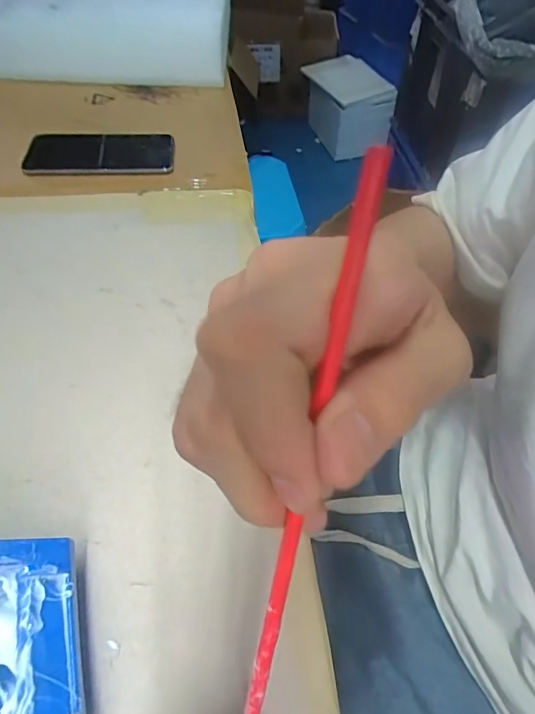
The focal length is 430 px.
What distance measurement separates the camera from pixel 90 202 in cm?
44.4

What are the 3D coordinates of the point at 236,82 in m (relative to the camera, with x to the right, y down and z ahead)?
(-0.135, -1.182, 1.867)

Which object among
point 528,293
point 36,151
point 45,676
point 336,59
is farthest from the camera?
point 336,59

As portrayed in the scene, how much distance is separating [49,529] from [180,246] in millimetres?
259

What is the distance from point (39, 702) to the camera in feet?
0.610

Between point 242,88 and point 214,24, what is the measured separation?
5.118ft

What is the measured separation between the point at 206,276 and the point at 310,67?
1.929 m

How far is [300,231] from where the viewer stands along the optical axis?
843 mm

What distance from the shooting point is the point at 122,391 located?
1.062ft

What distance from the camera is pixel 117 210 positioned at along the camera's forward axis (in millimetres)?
442

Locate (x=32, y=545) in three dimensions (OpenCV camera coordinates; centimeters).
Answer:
(-11.8, 9.4, 21.7)

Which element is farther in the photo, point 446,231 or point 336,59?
point 336,59

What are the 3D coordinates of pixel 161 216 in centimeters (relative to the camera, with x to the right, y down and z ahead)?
(-10.7, -14.1, 43.4)

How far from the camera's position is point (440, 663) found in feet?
1.147

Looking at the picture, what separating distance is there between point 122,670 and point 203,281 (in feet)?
0.903

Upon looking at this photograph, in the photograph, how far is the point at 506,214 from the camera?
268mm

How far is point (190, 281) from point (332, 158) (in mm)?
1710

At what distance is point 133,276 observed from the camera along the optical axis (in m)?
0.394

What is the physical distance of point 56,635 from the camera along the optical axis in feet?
0.669

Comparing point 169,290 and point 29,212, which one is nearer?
point 169,290

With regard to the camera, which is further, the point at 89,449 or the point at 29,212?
the point at 29,212

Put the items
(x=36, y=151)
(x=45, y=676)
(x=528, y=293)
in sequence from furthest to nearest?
(x=36, y=151)
(x=528, y=293)
(x=45, y=676)
